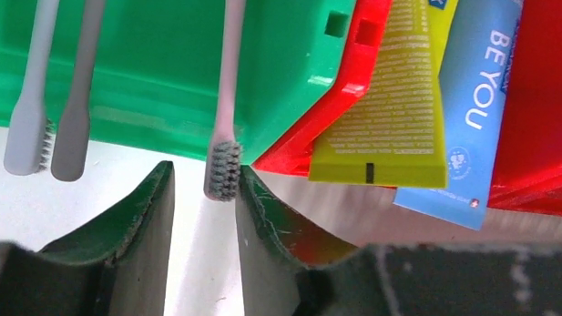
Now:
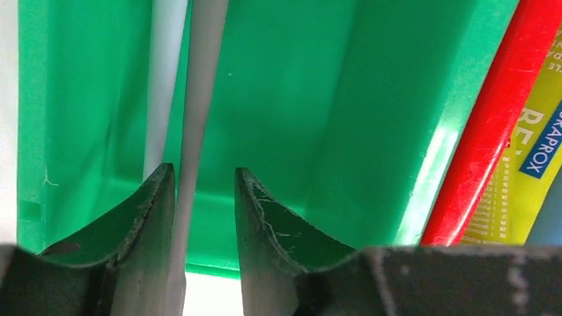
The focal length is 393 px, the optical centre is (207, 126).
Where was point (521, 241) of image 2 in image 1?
[436, 76]
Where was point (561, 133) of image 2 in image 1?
out of view
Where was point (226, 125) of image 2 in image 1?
out of view
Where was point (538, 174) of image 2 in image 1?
[441, 5]
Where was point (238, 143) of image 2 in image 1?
[152, 12]
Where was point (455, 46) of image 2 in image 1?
out of view
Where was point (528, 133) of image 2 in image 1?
out of view
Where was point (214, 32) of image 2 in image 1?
out of view
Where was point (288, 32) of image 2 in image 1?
out of view
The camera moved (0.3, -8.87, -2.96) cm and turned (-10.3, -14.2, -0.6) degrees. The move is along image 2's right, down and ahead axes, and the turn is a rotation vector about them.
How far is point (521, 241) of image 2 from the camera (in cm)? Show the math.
In image 1: (436, 76)
Lens distortion: small
Without the rotation = (436, 76) rotated by (10.3, 14.2, 0.6) degrees = (610, -14)
Shift in y = -14 − 241 = -255 px
Pixels from centre = -14 − 126 = -140 px
Depth = (focal length × move down − pixels from centre × move ahead) ÷ shift = (393 × (-8.87) − (-140) × (-2.96)) ÷ (-255) = (-3485.91 − 414.4) ÷ (-255) = -3900.31 ÷ (-255) = 15.3 cm
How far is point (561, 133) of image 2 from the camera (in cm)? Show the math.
In image 1: out of view, so can't triangulate
Estimated depth ≈ 14.2 cm
